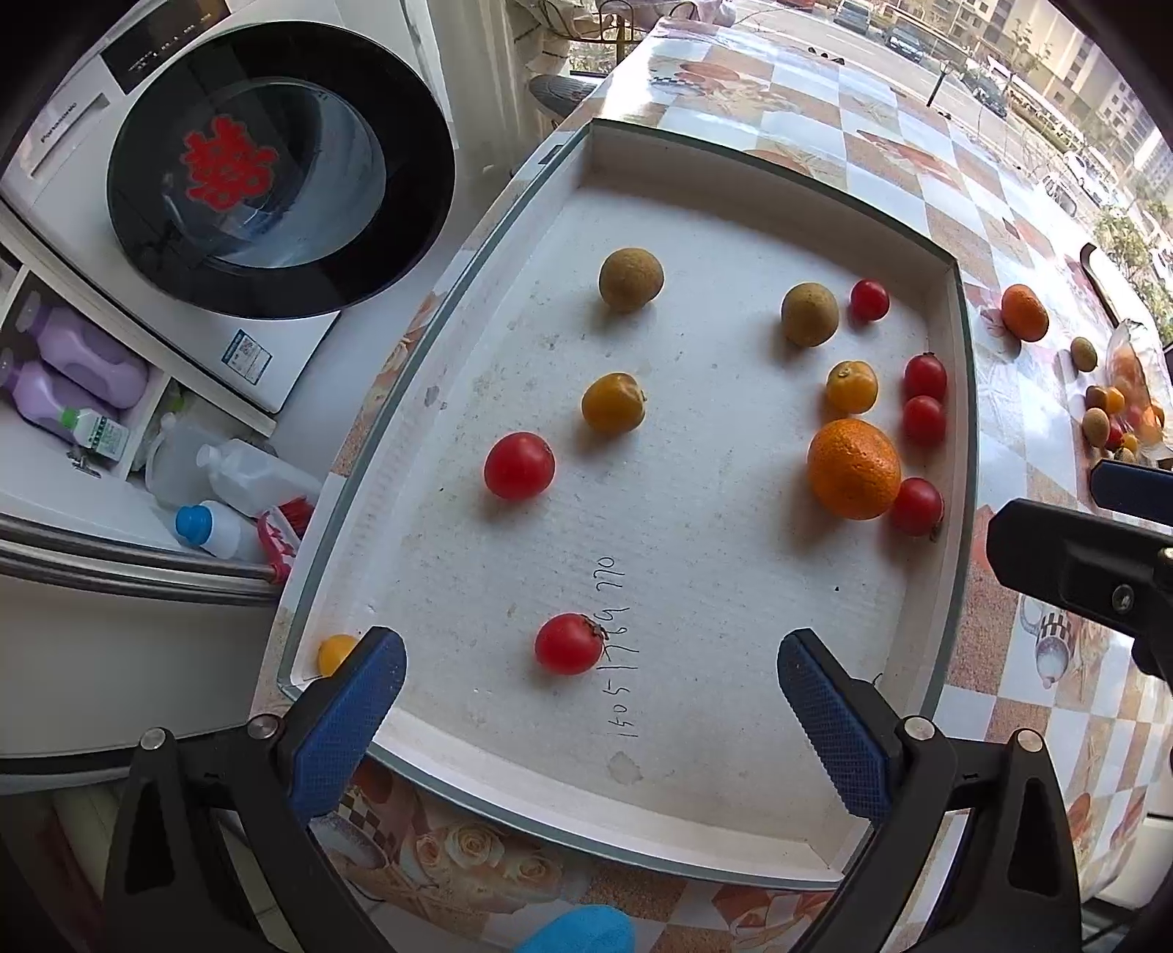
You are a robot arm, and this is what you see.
In the picture, is moving to the washing machine at 331,173 from the centre a move towards or away from the left edge?
[1] towards
[2] away from

1

Would the part of the washing machine at 331,173 be in the half of this photo touching the neighbouring image if the neighbour went on the right?
[1] no
[2] yes

1

If I drag the orange at 852,465 straight away from the red cherry tomato at 519,465, which way does it move in the image, right or left?
[1] left
[2] right

2

If you push the orange at 852,465 toward the centre of the photo, on which side of it are you, right or left?
[1] left
[2] right

2

Suppose the white tray at 690,524 exactly fills one box and the red cherry tomato at 519,465 exactly fills another. Which box holds the red cherry tomato at 519,465, the bigger box or the smaller box?
[1] the smaller box
[2] the bigger box

1

